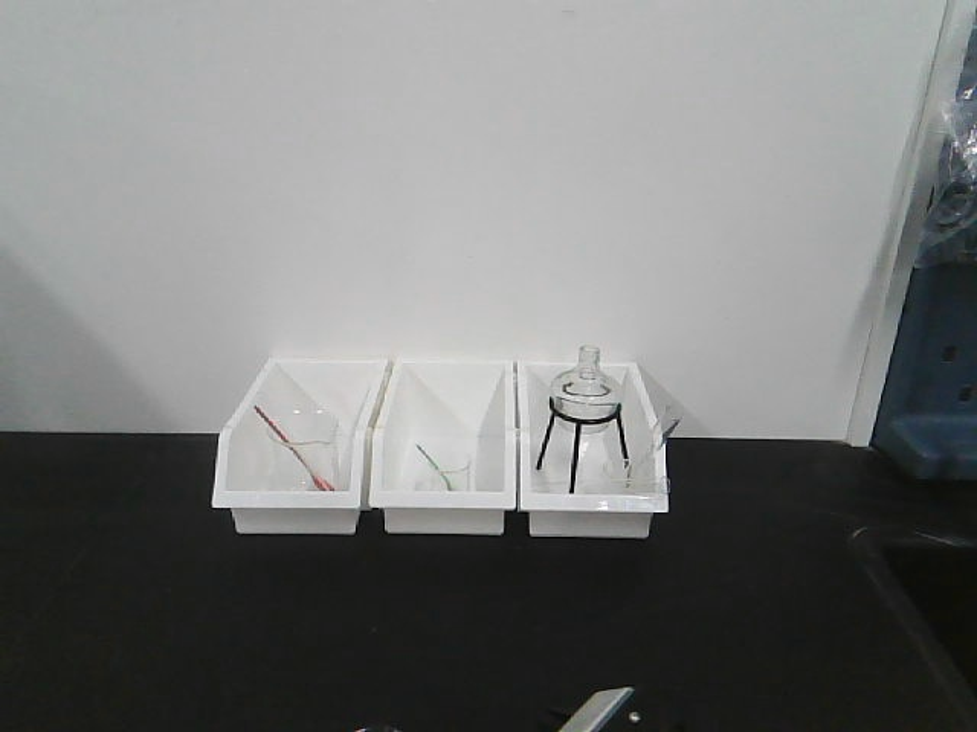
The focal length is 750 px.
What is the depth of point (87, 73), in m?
0.84
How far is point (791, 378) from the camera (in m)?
0.98
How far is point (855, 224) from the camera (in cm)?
89.3
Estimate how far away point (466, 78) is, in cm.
83.2
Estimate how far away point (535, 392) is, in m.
0.97
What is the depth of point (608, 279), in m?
0.92
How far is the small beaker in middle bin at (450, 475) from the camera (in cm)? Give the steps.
Physical size ≈ 5.8 cm
Edges: (426, 475), (473, 475)
Size in pixels = 473 − 426 = 47 px
Distance = focal length × physical size ÷ size in pixels = 750 × 5.8 ÷ 47 = 92.6 cm
